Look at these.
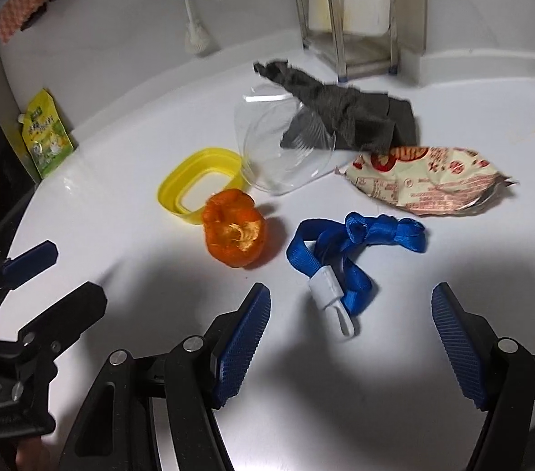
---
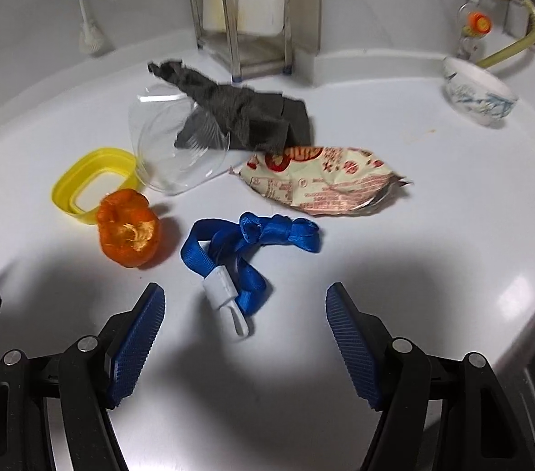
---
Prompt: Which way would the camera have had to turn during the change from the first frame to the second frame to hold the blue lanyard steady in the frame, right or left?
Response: left

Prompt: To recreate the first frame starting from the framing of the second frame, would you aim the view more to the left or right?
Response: left

